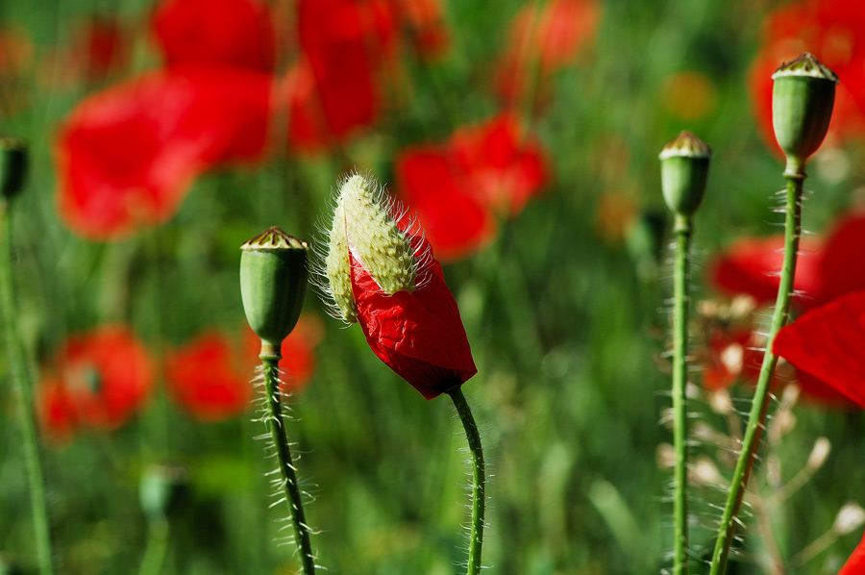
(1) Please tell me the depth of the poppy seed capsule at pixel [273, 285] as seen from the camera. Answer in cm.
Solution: 19.9 centimeters
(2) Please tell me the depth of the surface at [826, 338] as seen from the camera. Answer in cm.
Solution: 21.3 centimeters
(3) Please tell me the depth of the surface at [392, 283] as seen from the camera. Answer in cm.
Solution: 19.5 centimeters
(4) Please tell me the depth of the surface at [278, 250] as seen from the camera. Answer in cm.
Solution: 19.9 centimeters
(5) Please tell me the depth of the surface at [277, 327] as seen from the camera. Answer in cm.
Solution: 20.0 centimeters
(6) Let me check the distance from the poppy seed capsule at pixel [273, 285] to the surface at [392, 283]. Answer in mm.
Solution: 17 millimeters
